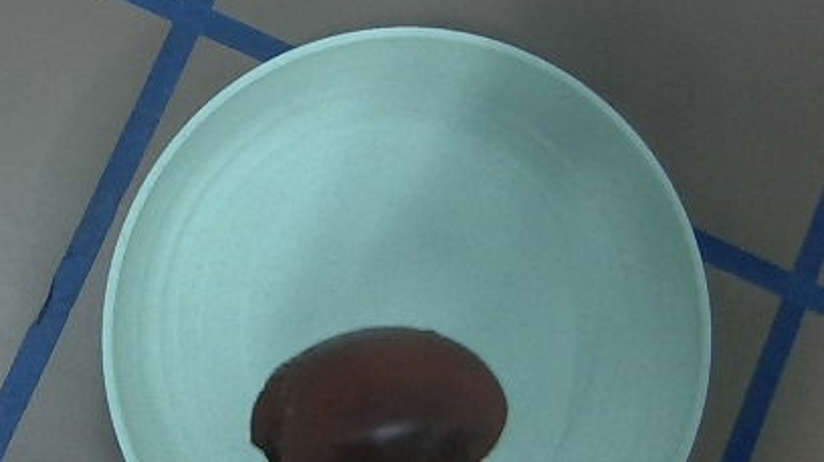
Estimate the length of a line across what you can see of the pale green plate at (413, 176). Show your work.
Actual span ≈ 19.6 cm
Edge pixels: (110, 283), (707, 318)
Apparent span = √((707 − 110)² + (318 − 283)²) = 598 px
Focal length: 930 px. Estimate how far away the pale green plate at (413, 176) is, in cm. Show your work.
Depth = focal length × actual span / apparent span = 930 × 19.6 / 598 = 30.5 cm
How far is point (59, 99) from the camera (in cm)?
32.0
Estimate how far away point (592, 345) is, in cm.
32.7
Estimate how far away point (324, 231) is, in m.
0.32
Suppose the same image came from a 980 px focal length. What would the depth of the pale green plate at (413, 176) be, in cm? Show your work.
Depth = focal length × actual span / apparent span = 980 × 19.6 / 598 = 32.1 cm
